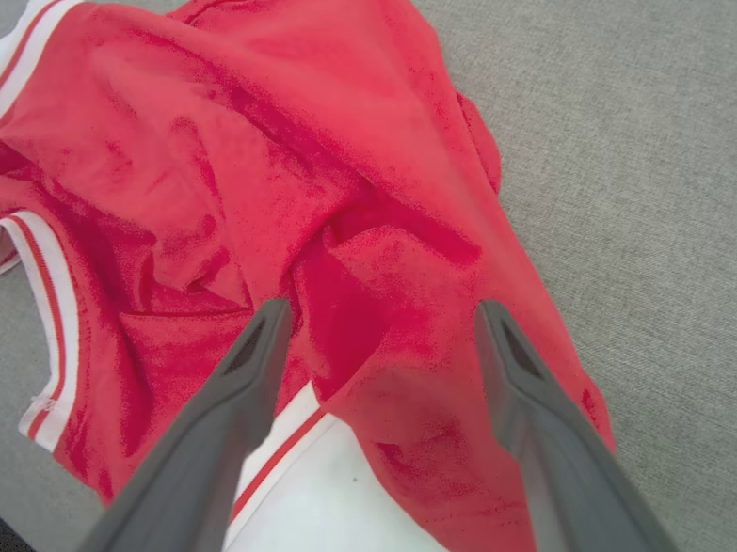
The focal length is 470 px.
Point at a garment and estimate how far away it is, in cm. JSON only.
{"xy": [219, 155], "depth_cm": 15.1}
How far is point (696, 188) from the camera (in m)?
0.19
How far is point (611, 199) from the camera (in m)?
0.20
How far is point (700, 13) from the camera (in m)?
0.23
